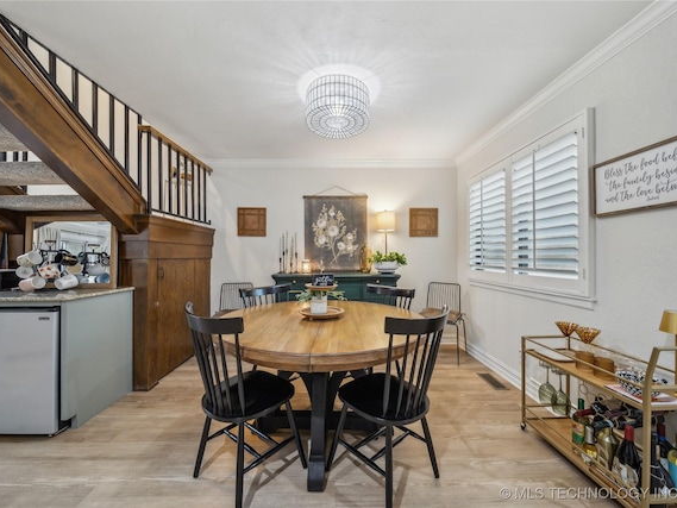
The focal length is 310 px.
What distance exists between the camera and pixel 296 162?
4.34m

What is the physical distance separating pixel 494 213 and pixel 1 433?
4.51 metres

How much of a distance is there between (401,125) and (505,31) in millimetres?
1345

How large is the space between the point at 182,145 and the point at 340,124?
2.50m

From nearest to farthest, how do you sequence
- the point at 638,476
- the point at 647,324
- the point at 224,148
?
1. the point at 638,476
2. the point at 647,324
3. the point at 224,148

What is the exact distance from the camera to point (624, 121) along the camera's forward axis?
190cm

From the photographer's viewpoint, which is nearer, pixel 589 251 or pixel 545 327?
pixel 589 251

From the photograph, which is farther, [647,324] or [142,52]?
[142,52]

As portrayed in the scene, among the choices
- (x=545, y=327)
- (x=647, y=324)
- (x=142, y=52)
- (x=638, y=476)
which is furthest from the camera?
(x=545, y=327)

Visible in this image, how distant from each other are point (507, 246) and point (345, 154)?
2.25 metres

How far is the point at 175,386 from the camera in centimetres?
287

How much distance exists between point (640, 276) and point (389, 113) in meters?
2.22

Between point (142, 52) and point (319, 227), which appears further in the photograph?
point (319, 227)

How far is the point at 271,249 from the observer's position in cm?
440

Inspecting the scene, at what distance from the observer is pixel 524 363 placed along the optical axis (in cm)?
215

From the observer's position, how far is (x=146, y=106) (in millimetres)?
2820

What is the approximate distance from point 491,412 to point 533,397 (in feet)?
1.62

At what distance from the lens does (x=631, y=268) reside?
72.9 inches

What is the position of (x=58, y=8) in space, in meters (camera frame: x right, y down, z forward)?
(-1.57, -1.37, 1.71)

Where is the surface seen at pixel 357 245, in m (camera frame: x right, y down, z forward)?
(0.27, -0.12, 4.37)

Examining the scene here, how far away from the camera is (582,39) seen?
1.96 meters

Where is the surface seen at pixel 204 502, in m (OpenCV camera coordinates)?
(-0.68, 1.26, 1.56)

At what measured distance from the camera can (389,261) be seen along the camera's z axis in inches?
158
